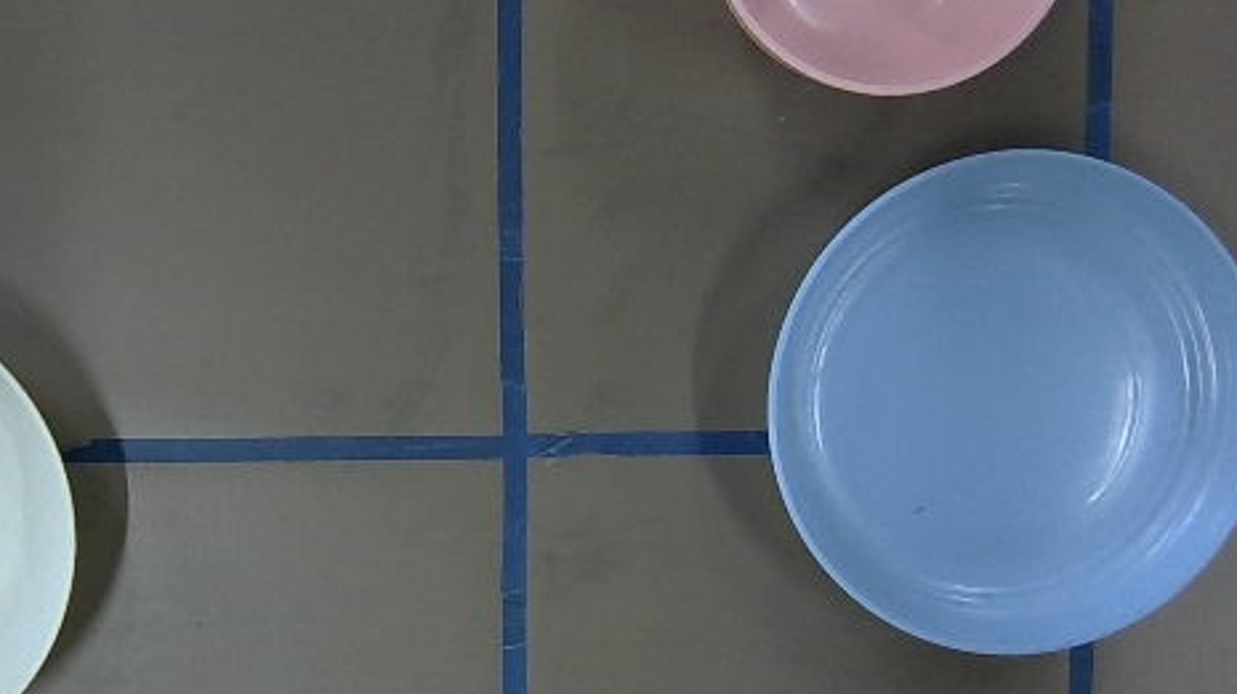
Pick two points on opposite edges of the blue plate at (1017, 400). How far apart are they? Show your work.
Actual size ≈ 20.1 cm
Edges: (1020, 152), (1020, 652)
Apparent size = 652 − 152 = 500 px
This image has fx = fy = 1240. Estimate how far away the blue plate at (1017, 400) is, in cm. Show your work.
Distance = focal length × actual size / apparent size = 1240 × 20.1 / 500 = 49.8 cm
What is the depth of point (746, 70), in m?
0.50
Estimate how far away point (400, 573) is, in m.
0.52
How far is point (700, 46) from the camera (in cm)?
50.0
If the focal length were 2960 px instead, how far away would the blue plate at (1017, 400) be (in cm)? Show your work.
Distance = focal length × actual size / apparent size = 2960 × 20.1 / 500 = 119.0 cm
